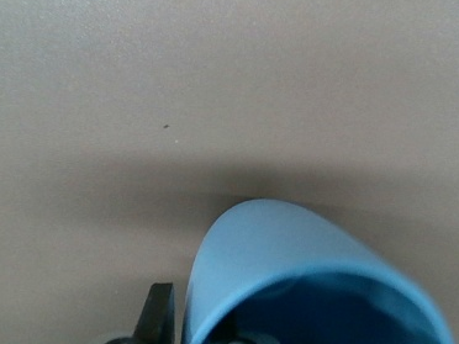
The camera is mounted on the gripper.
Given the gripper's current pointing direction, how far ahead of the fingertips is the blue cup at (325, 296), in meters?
about 0.026 m
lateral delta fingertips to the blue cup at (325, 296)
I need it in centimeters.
right 5.2 cm
